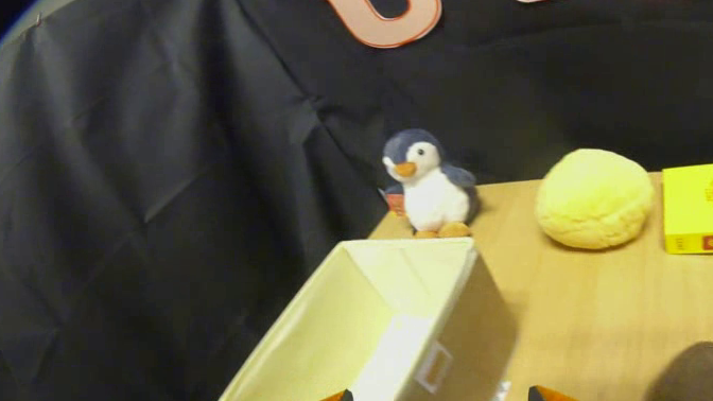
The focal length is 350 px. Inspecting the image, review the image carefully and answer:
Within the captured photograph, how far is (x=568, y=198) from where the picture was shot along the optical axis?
14.46 inches

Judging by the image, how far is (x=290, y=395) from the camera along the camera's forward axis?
0.322 m

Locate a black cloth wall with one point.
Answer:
(100, 208)

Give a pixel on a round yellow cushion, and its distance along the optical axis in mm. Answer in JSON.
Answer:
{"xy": [595, 198], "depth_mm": 341}

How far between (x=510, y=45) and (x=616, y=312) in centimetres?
54.5

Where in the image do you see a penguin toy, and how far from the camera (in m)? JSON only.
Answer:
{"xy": [428, 185], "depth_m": 0.551}

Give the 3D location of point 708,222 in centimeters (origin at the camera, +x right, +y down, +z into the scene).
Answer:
(40.8, 0.7, 25.5)

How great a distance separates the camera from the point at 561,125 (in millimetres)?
572

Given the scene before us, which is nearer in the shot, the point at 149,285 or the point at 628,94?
the point at 628,94

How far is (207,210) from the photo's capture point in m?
0.836

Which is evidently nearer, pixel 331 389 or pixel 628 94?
pixel 331 389

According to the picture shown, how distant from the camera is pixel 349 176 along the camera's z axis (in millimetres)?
1028

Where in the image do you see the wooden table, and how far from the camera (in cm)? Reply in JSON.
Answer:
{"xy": [598, 326], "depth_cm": 28.8}

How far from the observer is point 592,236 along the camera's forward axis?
13.92 inches

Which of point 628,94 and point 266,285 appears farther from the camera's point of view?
point 266,285

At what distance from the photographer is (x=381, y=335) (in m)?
0.428

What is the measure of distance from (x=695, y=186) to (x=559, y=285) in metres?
0.269

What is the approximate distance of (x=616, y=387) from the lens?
0.702ft

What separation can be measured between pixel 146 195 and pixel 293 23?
0.631 meters

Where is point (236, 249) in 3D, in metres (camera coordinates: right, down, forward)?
(-0.317, 0.133, 0.861)

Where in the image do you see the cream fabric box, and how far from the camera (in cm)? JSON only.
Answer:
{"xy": [385, 356], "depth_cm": 40.3}

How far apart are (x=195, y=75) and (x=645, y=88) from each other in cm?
104.3
